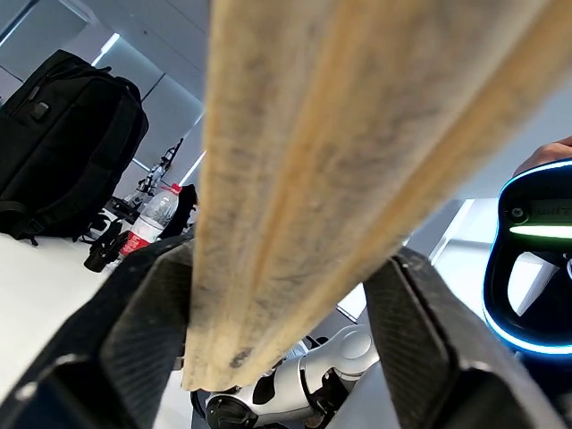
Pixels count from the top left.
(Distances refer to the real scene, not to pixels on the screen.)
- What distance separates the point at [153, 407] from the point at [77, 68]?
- About 782 millimeters
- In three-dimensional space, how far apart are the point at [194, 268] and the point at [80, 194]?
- About 782 millimeters
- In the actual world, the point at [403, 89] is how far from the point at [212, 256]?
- About 48 millimeters
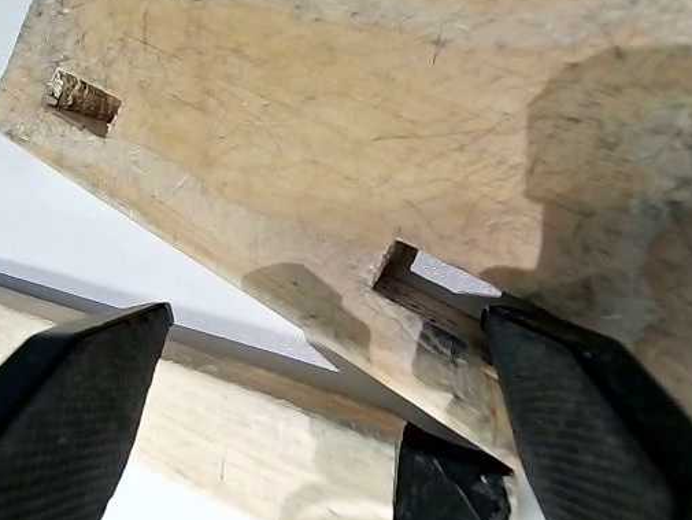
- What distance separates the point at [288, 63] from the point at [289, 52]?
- About 3 millimeters
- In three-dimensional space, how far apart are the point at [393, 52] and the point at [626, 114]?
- About 53 millimeters
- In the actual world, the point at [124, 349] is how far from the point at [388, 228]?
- About 65 millimeters
